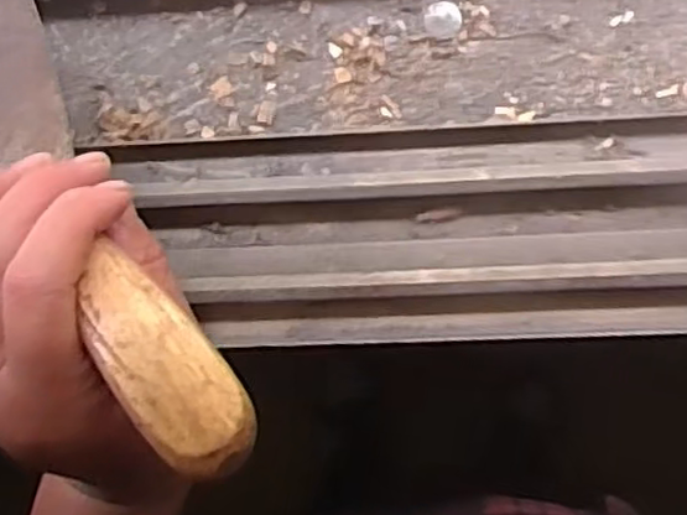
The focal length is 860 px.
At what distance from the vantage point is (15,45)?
0.283m

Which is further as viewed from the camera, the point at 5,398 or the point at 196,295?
the point at 196,295

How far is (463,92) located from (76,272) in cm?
16.8

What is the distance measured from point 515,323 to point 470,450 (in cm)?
86.8

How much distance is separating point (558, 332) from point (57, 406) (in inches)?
6.49

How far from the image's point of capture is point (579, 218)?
1.005 feet

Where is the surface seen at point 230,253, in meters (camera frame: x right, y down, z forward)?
(-0.041, -0.002, 0.308)

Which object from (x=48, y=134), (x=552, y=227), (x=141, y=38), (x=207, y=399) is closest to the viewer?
(x=207, y=399)

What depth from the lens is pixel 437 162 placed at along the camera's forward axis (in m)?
0.310

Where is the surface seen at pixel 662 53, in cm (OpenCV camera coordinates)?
(12.0, -7.7, 32.5)

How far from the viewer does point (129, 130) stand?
335 millimetres

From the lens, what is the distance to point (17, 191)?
0.810 ft

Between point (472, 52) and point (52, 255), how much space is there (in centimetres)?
18.1

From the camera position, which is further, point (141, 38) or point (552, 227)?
point (141, 38)

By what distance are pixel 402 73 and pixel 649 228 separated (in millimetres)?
106

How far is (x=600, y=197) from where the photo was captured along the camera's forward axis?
1.002ft

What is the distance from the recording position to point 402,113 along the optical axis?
13.05 inches

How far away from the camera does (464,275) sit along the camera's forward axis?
0.936 feet

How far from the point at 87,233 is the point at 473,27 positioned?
0.565 feet

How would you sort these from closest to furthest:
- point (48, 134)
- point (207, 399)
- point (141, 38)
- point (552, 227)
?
point (207, 399) → point (48, 134) → point (552, 227) → point (141, 38)

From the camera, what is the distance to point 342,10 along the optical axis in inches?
13.10

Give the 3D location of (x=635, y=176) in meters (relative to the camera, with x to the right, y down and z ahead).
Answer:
(0.097, -0.028, 0.292)

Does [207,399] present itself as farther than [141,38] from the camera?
No
